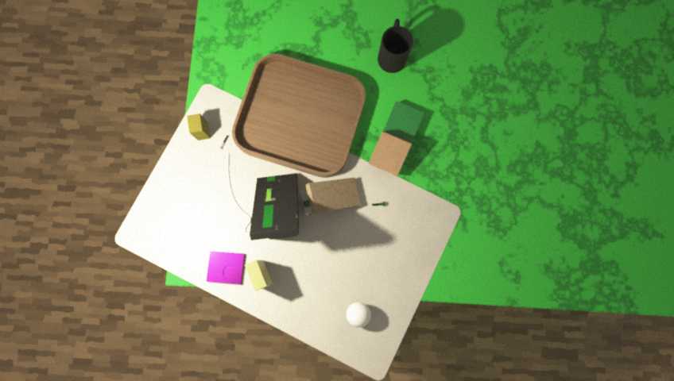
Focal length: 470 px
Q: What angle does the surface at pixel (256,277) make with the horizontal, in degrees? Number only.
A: 0
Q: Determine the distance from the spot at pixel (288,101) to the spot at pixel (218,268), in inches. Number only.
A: 16.8
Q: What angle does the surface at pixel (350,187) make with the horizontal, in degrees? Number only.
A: 29
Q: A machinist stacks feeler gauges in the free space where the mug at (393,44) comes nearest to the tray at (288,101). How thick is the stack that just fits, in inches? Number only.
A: 2.8
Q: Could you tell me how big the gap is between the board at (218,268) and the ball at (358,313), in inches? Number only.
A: 9.7
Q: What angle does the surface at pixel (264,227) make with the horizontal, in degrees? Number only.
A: 51
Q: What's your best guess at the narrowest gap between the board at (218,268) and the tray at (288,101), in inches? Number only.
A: 8.7
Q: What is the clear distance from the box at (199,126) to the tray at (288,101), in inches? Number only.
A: 2.3
